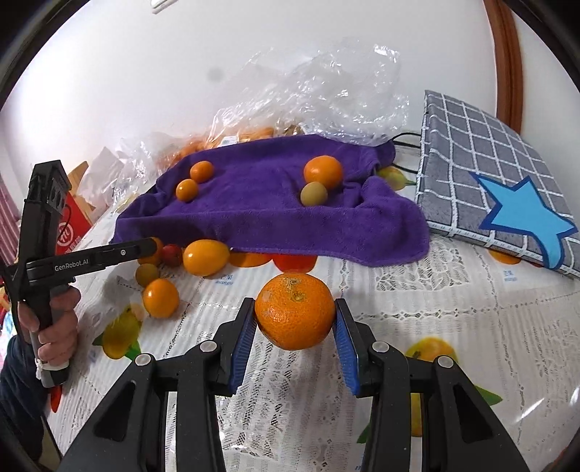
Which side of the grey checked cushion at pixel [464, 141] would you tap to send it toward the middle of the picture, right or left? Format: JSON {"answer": "right"}
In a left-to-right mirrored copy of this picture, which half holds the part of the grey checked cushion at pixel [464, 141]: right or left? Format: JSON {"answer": "left"}
